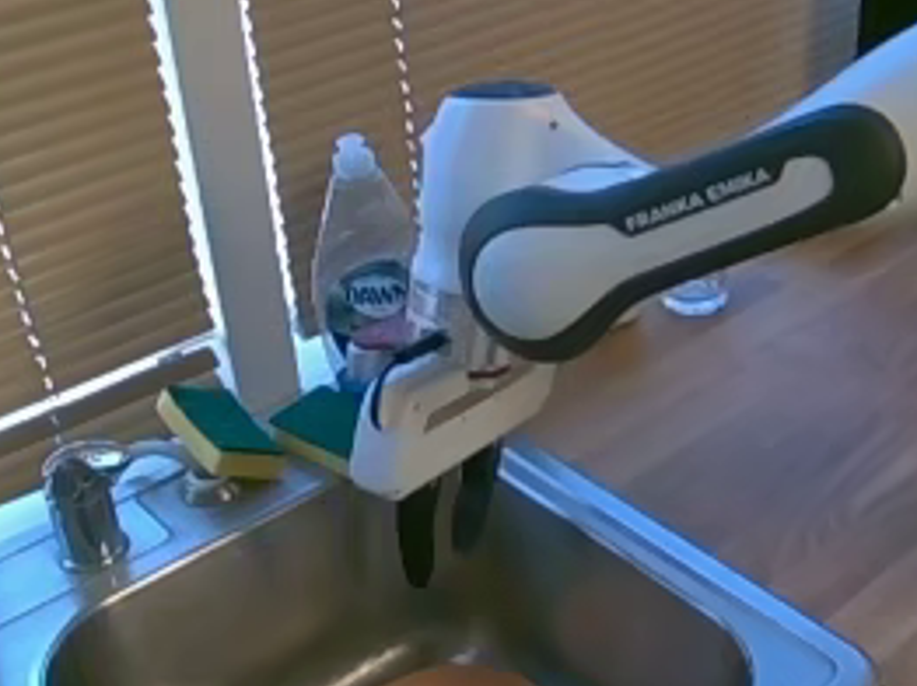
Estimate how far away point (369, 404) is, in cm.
87.8
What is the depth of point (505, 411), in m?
0.987
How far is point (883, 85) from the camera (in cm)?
73.8
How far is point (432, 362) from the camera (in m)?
0.905
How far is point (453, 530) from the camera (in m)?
1.024
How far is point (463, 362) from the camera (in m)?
0.907
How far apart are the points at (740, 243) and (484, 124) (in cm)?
19.8
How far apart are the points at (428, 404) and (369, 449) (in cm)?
4.6
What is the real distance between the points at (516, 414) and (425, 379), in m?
0.136
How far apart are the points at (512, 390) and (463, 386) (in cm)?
7.1
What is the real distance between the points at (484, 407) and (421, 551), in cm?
10.9
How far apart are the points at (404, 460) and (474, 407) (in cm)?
7.8
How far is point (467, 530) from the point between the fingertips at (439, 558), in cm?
2.9
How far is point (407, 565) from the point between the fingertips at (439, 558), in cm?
3.2
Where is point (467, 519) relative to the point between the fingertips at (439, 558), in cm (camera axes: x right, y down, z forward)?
1.9, -2.6, 1.0
